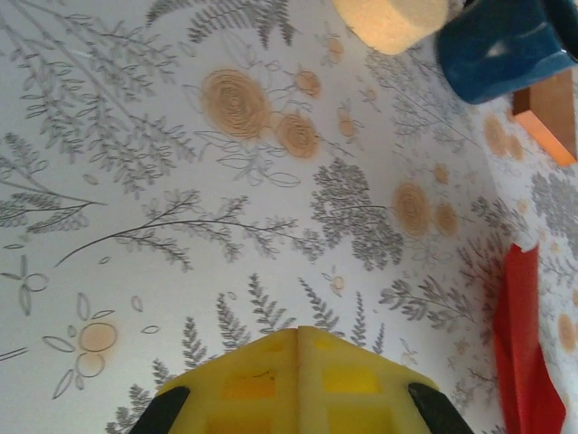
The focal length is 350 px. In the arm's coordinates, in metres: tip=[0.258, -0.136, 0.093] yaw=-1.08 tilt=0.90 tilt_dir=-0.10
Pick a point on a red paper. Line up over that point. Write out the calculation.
Red paper: pixel (533, 406)
Where the gripper would land: (194, 332)
Error right in the picture ≈ 0.281 m
Error up in the picture ≈ -0.068 m
Picture right, in the arm's axes = (cos(yaw), sin(yaw)) = (cos(-1.08), sin(-1.08)) = (0.471, -0.882)
Picture up, in the arm's axes = (-sin(yaw), cos(yaw)) = (0.882, 0.471)
Move = error right × picture right + error up × picture up = 0.281 × (0.471, -0.882) + (-0.068) × (0.882, 0.471) = (0.072, -0.280) m
New position = tip + move = (0.258, -0.136) + (0.072, -0.280) = (0.330, -0.416) m
Distance to move = √(0.072² + (-0.280)²) = 0.289 m
Lined up to begin with (within 0.02 m)? 0.289 ≥ 0.02, so no
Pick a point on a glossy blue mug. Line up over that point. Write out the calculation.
Glossy blue mug: pixel (502, 45)
Where the gripper would land: (194, 332)
Error right in the picture ≈ 0.214 m
Error up in the picture ≈ 0.210 m
Picture right, in the arm's axes = (cos(yaw), sin(yaw)) = (cos(-1.08), sin(-1.08)) = (0.471, -0.882)
Picture up, in the arm's axes = (-sin(yaw), cos(yaw)) = (0.882, 0.471)
Move = error right × picture right + error up × picture up = 0.214 × (0.471, -0.882) + 0.210 × (0.882, 0.471) = (0.286, -0.090) m
New position = tip + move = (0.258, -0.136) + (0.286, -0.090) = (0.544, -0.226) m
Distance to move = √(0.286² + (-0.090)²) = 0.300 m
Lined up to begin with (within 0.02 m)? 0.300 ≥ 0.02, so no
